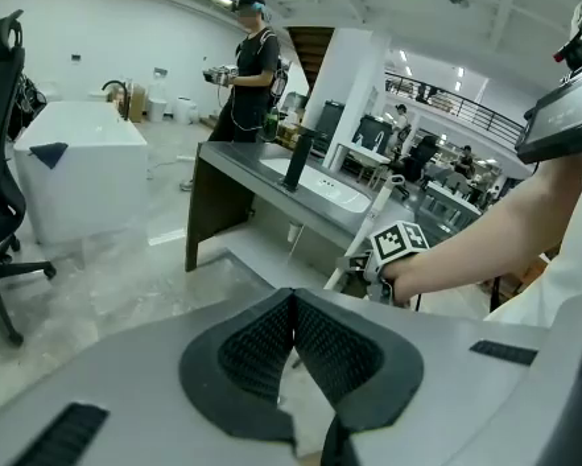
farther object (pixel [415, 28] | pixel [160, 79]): pixel [160, 79]
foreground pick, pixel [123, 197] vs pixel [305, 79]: pixel [123, 197]
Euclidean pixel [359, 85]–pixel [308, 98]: 1.8 meters
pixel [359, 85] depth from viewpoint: 2.2 meters
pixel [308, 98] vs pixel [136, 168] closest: pixel [136, 168]
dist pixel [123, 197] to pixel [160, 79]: 3.6 meters
